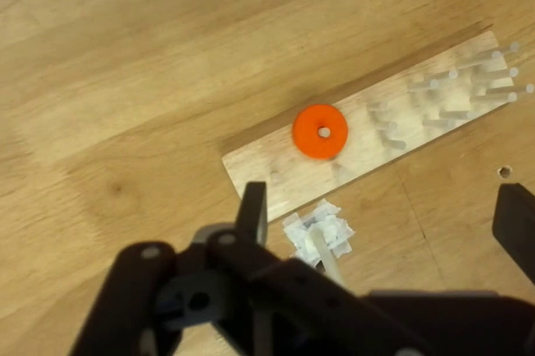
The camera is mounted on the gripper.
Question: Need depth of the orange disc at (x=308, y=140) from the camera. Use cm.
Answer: 28.6cm

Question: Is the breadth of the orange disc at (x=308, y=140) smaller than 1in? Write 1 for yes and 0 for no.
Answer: 0

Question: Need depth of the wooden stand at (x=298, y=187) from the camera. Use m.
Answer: 0.291m

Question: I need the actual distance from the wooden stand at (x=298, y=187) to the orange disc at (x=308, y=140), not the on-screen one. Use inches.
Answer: 1.3in

